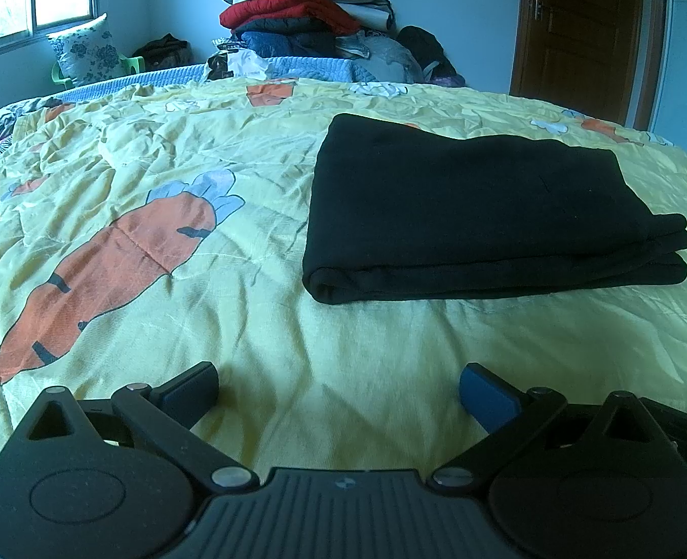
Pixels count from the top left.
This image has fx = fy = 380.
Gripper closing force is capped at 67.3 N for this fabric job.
Q: What's the z-distance of point <90, 46> from the camera? I need it in cm. Answer in JSON.
A: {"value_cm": 146}
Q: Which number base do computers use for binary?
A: Base 2
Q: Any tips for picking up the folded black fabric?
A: Pinch through all the layers at a folded edge and lift slowly so it doesn't unfold.
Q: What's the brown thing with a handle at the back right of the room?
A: A door
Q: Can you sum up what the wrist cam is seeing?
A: A gripper faces a folded black cloth item on a yellow carrot-print bedcover, with piled fabrics, a window and a door in the background.
Q: Is the bed at <146, 182> or the large orange carrot at <111, 273> the nearer one? Answer in JSON.
A: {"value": "large orange carrot"}
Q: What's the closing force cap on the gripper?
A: 67.3 N
